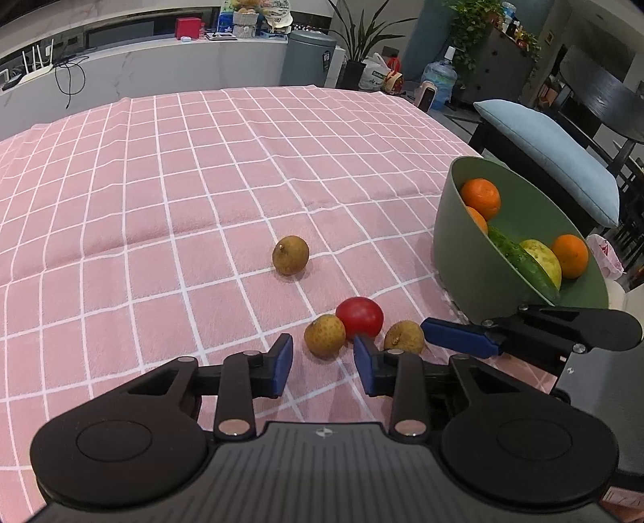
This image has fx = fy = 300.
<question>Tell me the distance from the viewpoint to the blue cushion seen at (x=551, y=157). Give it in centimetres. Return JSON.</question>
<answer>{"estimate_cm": 48.3}</answer>
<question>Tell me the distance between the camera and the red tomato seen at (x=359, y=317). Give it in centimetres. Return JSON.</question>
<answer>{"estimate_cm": 18.6}</answer>
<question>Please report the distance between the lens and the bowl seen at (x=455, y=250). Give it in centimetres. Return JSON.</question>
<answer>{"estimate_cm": 20.3}</answer>
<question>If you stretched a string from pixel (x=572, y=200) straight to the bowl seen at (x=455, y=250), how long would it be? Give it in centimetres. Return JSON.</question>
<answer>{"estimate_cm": 56.2}</answer>
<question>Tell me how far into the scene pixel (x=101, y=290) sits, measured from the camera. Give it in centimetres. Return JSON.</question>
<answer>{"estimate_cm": 16.8}</answer>
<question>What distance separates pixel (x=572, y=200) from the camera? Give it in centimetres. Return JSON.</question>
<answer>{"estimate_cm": 49.0}</answer>
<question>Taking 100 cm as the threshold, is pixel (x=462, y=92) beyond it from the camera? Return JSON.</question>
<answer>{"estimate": true}</answer>
